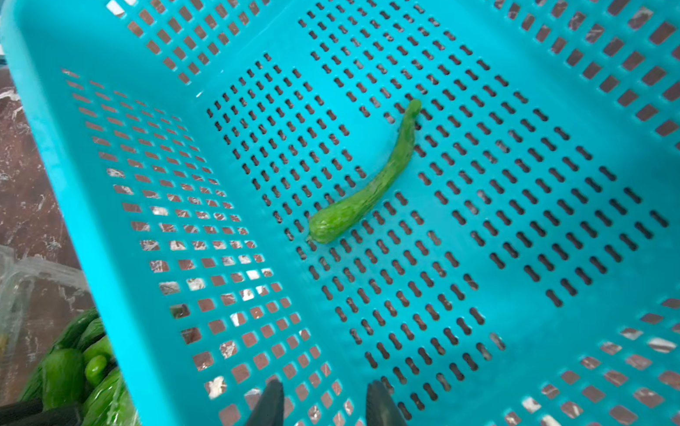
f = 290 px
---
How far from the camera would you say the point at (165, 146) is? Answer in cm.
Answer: 18.2
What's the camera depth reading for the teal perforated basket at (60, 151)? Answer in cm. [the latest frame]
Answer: 11.3
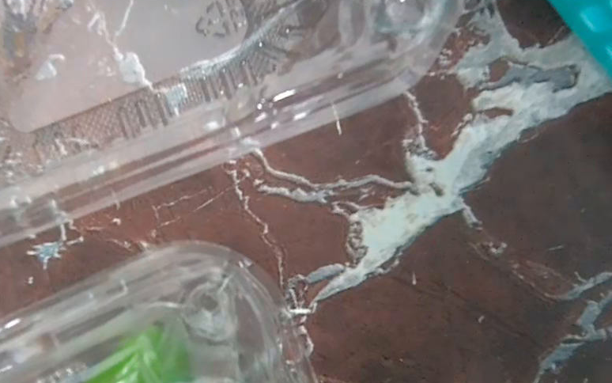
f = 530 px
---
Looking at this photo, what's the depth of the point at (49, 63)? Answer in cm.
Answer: 14.8
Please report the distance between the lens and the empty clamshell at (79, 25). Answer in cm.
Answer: 15.0
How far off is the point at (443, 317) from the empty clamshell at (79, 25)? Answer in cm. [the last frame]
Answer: 13.4
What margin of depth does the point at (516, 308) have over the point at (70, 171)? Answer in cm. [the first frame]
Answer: 5.9
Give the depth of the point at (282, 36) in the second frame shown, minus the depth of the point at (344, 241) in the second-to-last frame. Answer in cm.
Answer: -3.8
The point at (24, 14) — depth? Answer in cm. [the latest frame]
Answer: 14.7
